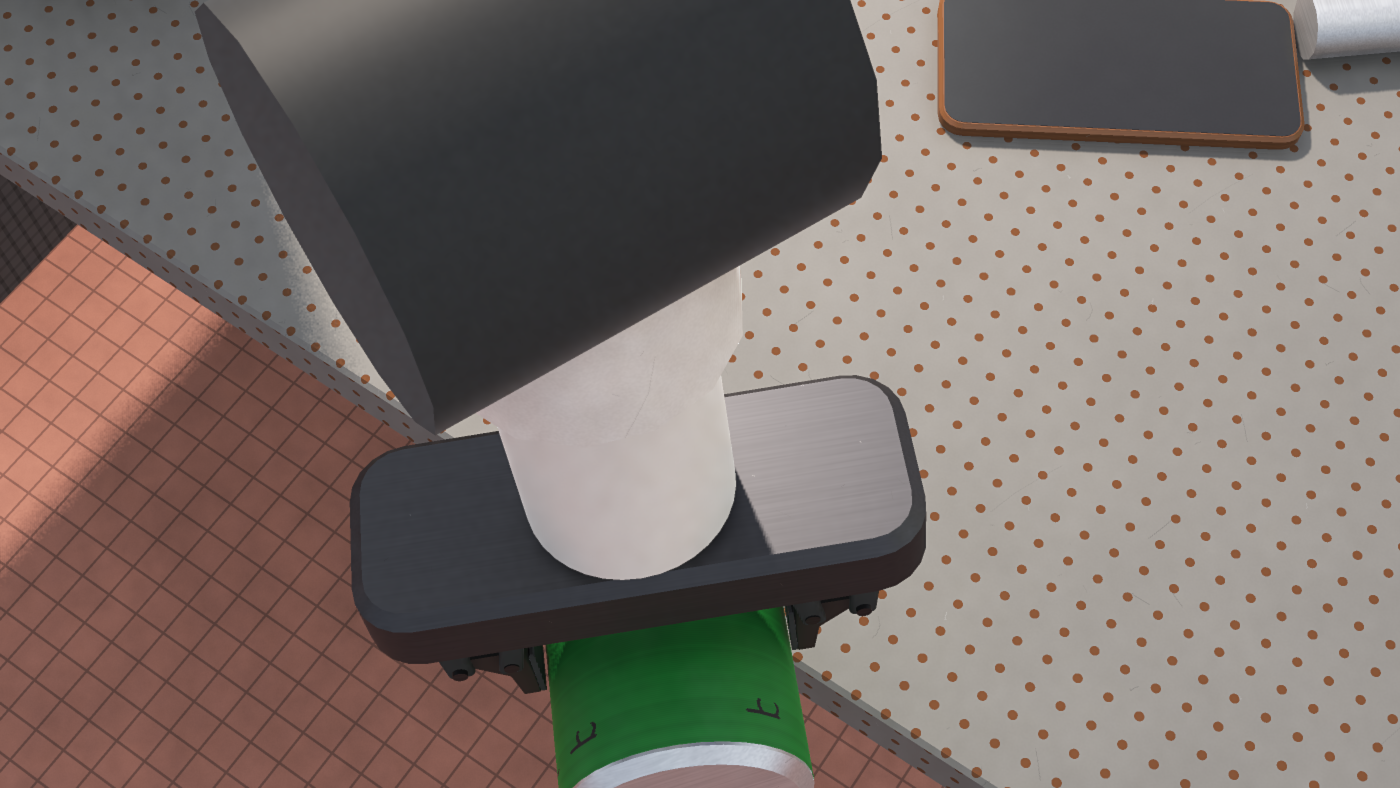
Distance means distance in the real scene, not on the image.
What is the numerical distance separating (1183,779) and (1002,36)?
0.31 metres

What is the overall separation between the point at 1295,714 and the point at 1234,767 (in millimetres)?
30

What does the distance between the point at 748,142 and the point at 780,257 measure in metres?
0.38

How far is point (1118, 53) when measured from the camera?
2.500ft

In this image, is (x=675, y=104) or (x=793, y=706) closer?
(x=675, y=104)

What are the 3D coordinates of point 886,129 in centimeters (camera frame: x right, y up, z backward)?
(7.5, 10.7, -75.5)

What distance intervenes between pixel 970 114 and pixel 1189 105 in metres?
0.09

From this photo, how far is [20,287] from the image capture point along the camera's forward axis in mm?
1528

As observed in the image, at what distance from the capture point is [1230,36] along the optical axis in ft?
2.51

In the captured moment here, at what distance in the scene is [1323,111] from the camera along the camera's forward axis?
2.491ft

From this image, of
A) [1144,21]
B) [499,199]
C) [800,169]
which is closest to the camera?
[499,199]

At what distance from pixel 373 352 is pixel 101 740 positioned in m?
1.07

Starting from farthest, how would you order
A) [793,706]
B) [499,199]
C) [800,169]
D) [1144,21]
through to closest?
1. [1144,21]
2. [793,706]
3. [800,169]
4. [499,199]

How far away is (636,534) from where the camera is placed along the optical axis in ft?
1.52

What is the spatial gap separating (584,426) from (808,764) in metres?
0.17

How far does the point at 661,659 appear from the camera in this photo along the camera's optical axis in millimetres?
529

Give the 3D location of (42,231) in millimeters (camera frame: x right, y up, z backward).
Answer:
(-533, 132, -1519)

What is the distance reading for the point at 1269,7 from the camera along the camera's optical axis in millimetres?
772

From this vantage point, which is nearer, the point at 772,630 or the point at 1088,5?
the point at 772,630

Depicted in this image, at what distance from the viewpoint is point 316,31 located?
0.33 metres

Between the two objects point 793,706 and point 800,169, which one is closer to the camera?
point 800,169

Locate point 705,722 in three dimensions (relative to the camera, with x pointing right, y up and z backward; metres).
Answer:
(0.002, -0.091, -0.518)

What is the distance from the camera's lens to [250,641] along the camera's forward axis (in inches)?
54.85
